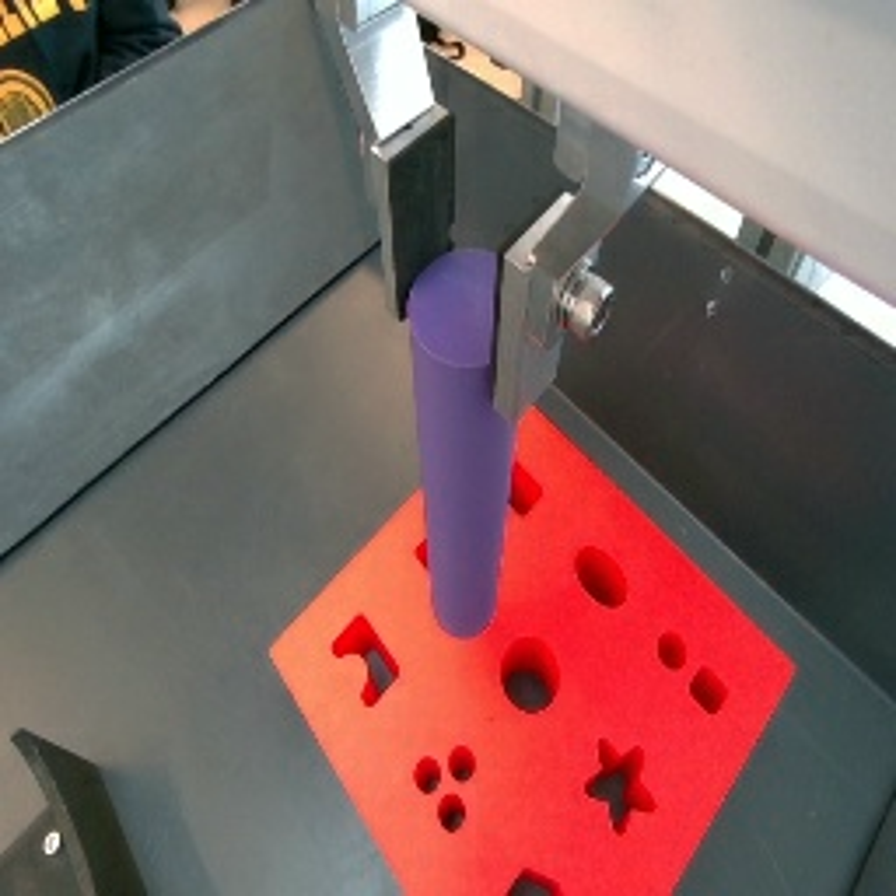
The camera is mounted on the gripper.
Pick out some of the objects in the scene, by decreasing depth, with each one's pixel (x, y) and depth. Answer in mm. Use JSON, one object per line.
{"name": "red board with holes", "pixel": [596, 733], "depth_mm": 313}
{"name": "black plastic bracket", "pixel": [78, 845], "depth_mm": 296}

